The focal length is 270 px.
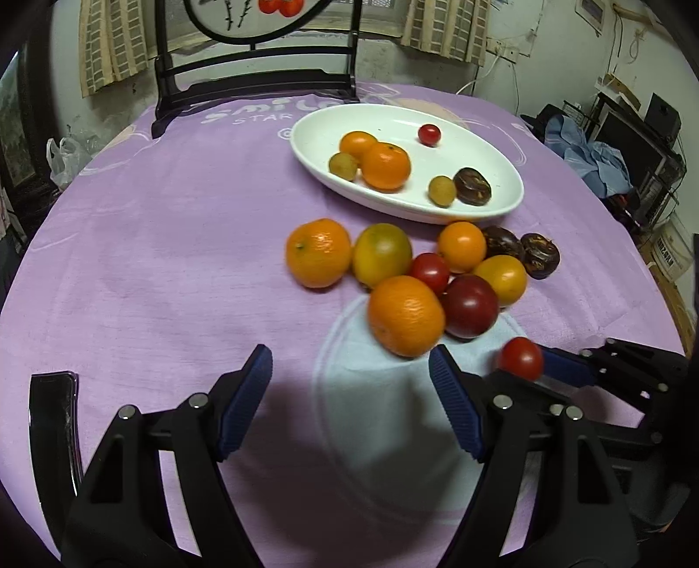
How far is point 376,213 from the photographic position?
0.725ft

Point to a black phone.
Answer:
[53, 420]

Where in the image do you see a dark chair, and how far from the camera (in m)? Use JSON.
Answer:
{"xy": [258, 83], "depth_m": 0.362}

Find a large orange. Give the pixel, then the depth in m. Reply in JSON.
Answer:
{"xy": [405, 316], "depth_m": 0.127}

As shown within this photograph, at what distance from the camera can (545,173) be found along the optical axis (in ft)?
1.059

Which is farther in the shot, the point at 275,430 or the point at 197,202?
the point at 197,202

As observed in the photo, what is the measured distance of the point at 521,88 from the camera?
0.858 metres

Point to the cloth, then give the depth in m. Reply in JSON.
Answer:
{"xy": [385, 437], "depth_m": 0.121}

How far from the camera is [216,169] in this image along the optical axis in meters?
0.247

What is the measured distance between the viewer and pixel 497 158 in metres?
0.277

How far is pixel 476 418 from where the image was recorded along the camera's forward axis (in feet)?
0.222

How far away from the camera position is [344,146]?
237 mm

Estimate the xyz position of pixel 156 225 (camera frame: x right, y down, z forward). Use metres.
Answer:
(-0.171, -0.047, 0.191)

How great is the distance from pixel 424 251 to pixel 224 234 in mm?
157

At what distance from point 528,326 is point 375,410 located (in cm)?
13.3

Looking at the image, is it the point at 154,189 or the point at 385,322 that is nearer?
the point at 385,322

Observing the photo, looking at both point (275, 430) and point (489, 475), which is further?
point (275, 430)

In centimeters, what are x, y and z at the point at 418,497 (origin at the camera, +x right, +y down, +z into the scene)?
(3.6, 11.2, 10.0)

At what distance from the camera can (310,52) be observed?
0.331 m

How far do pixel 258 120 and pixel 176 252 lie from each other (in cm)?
24.6

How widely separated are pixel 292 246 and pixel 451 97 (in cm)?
56.0
